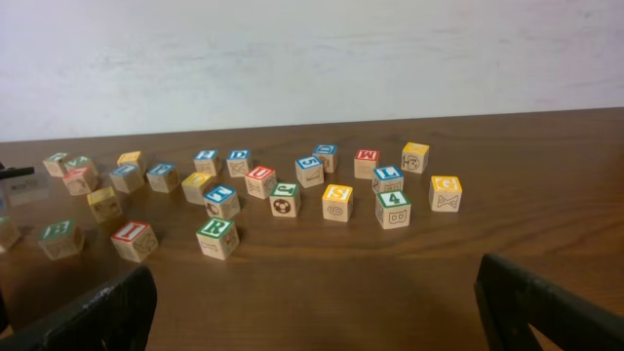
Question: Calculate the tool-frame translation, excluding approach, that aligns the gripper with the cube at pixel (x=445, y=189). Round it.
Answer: Right 0.15 m, down 0.09 m.

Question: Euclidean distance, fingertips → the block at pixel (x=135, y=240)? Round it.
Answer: Roughly 0.30 m.

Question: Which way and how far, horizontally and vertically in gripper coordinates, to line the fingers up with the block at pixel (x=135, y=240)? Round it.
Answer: Left 0.18 m, down 0.13 m.

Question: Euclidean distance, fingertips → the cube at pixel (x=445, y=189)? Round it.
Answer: Roughly 0.30 m.

